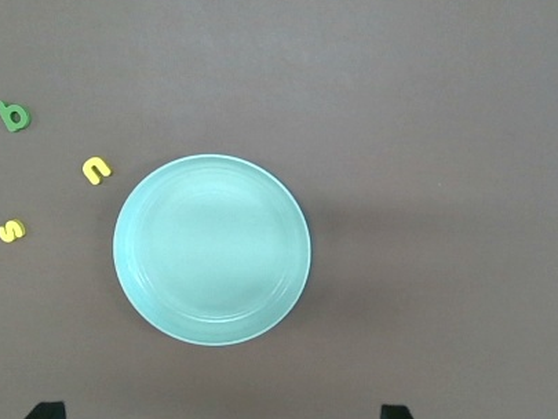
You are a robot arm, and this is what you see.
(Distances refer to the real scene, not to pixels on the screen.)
How much is the distance from the spot at (43, 98) to the spot at (33, 316)? No need to be exact. Around 233 millimeters
Tell me the distance from the camera to the spot at (247, 33). No need to be exact. Around 522 millimeters
What depth would a depth sensor at the camera report for the green plate near (212, 251)? No need to be exact. Around 553 millimeters
What distance separates the spot at (43, 98) from the camera? No need to be exact. Around 530 millimeters
Range to the spot at (84, 131)? No need to be exact. Around 536 millimeters
What's the distance from my viewpoint to the spot at (99, 399)? No need to be exact. Around 584 millimeters
Guess how far the spot at (33, 11) is from the lens. No need to be exact. Around 516 millimeters
The spot at (272, 247) and the green plate near (212, 251): distance? No need to be exact. Around 62 millimeters
